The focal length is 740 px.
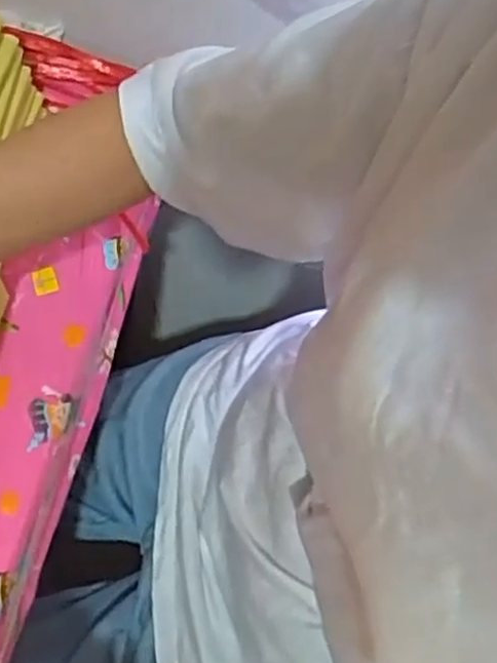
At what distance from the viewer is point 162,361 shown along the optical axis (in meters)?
0.710

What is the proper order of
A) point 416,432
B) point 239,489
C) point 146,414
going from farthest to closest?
1. point 146,414
2. point 239,489
3. point 416,432

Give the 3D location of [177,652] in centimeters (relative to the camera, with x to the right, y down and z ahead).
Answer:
(-5.7, 23.5, 58.8)

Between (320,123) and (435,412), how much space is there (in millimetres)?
134

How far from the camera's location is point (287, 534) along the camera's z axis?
518 mm

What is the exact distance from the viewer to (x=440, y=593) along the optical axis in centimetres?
28.5

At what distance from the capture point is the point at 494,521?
0.254 m

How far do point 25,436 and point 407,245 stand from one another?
294 millimetres

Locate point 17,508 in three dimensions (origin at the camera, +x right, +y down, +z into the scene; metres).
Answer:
(-0.148, 0.112, 0.476)

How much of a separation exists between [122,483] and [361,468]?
40.3 centimetres

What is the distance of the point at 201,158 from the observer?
1.188 ft

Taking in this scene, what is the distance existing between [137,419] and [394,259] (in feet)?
1.338

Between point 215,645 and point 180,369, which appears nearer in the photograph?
point 215,645

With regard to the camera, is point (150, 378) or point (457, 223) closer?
point (457, 223)

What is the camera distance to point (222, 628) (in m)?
0.583

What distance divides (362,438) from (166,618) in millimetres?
347

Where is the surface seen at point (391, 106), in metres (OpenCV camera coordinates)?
(0.060, -0.096, 0.314)

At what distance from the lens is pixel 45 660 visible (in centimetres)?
62.2

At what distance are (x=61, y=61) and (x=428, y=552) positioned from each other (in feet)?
1.558

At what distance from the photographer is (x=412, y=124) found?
1.015 feet

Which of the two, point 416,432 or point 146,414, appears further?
point 146,414

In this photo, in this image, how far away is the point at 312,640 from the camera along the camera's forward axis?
0.500 m

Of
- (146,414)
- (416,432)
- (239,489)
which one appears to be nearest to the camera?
(416,432)
